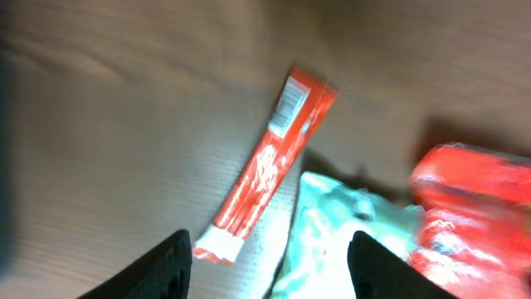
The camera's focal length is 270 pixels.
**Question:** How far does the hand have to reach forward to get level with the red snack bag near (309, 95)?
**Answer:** 0.105m in the pointing direction.

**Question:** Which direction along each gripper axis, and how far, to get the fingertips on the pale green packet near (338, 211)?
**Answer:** Shift 0.046m right, 0.039m down and 0.067m forward.

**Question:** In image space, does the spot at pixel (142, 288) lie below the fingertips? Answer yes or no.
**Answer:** Yes.

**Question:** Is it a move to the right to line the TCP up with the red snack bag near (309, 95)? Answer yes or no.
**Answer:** yes

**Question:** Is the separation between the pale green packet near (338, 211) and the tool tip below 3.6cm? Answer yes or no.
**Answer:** no

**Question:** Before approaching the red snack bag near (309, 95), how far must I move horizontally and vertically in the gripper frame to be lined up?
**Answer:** Shift 0.028m right and 0.026m up.

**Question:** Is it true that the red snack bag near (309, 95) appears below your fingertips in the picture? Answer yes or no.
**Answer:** No.

